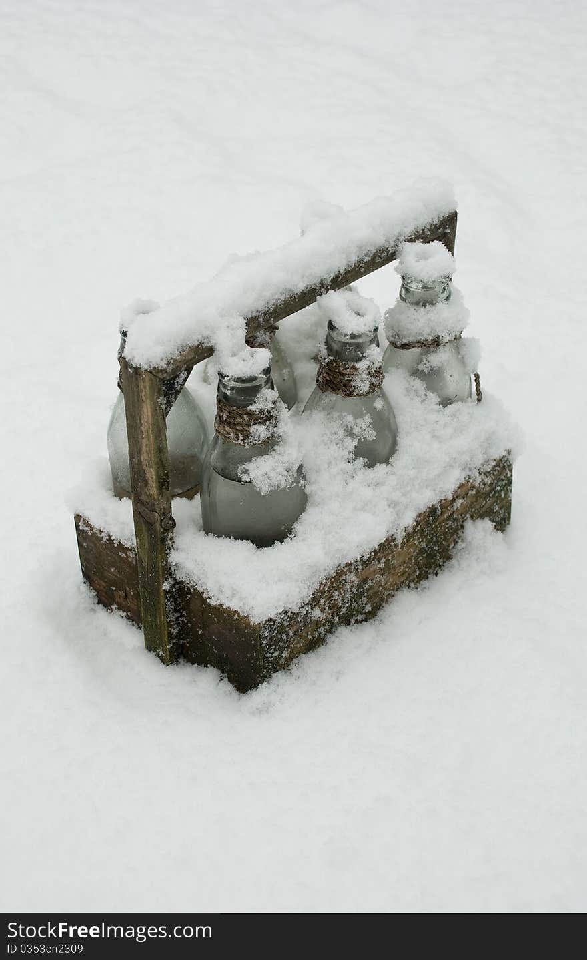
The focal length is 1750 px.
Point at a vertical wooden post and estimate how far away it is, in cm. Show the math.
Pixel: (151, 506)
Edge pixels: (137, 368), (163, 661)
Size in the image = √((163 − 137)² + (661 − 368)²) = 294 px
Actual size ≈ 17.4 cm
Depth = focal length × actual size ÷ size in the image = 1750 × 17.4 ÷ 294 = 103.6 cm
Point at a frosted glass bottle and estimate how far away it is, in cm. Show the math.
Pixel: (240, 493)
Edge pixels: (232, 377), (253, 543)
Size in the image = √((253 − 232)² + (543 − 377)²) = 167 px
Actual size ≈ 10.1 cm
Depth = focal length × actual size ÷ size in the image = 1750 × 10.1 ÷ 167 = 105.8 cm
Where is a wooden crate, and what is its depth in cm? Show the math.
Pixel: (332, 599)
Edge pixels: (125, 611), (505, 453)
Size in the image = √((505 − 125)² + (611 − 453)²) = 412 px
Actual size ≈ 25.6 cm
Depth = focal length × actual size ÷ size in the image = 1750 × 25.6 ÷ 412 = 108.7 cm
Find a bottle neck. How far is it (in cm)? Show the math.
Pixel: (245, 409)
Edge pixels: (245, 376), (247, 446)
Size in the image = √((247 − 245)² + (446 − 376)²) = 70 px
Actual size ≈ 4.1 cm
Depth = focal length × actual size ÷ size in the image = 1750 × 4.1 ÷ 70 = 102.5 cm
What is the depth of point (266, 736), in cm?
105.8
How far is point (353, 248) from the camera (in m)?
1.075
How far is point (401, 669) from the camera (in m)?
1.105
